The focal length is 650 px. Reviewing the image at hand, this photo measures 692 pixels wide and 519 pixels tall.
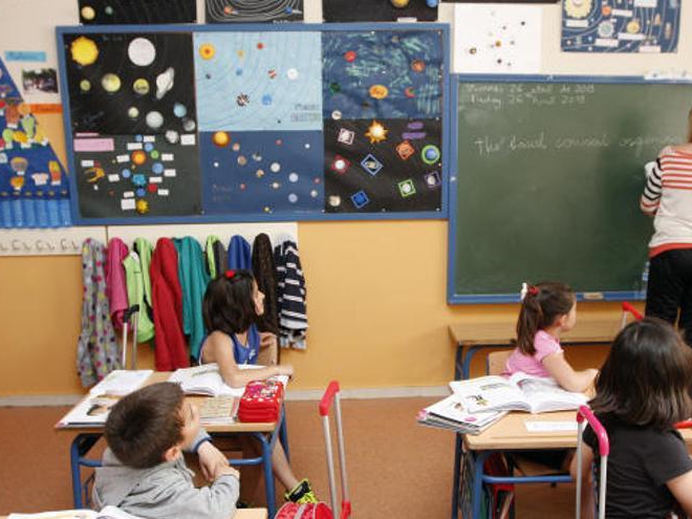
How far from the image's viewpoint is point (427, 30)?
374 centimetres

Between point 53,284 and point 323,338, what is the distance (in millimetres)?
1702

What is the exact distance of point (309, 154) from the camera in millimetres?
3886

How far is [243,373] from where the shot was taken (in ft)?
8.82

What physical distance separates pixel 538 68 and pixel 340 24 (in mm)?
1195

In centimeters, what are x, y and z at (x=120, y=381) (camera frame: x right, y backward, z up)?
(-93, -274, -50)

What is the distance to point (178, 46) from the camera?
3.77 meters

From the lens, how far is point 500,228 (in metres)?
3.98

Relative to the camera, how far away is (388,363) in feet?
13.7

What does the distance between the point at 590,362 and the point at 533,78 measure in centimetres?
187

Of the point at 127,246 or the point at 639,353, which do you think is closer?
the point at 639,353

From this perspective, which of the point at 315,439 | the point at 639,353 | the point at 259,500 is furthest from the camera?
the point at 315,439

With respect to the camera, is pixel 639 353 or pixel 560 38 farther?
pixel 560 38

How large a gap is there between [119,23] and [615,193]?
3111mm

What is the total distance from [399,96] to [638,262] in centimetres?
183

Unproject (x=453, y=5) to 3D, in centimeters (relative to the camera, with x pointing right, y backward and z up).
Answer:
(62, -371, 147)

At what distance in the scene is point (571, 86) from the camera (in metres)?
3.79

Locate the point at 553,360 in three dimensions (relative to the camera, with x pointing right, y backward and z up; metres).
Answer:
(0.79, -2.44, -0.39)

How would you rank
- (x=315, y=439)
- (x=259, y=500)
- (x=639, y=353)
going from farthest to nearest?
(x=315, y=439)
(x=259, y=500)
(x=639, y=353)

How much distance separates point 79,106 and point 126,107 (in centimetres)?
27

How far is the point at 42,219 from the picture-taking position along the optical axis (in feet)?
13.2

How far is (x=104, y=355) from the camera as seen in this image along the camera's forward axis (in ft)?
13.1

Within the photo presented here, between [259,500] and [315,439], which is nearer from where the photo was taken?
[259,500]
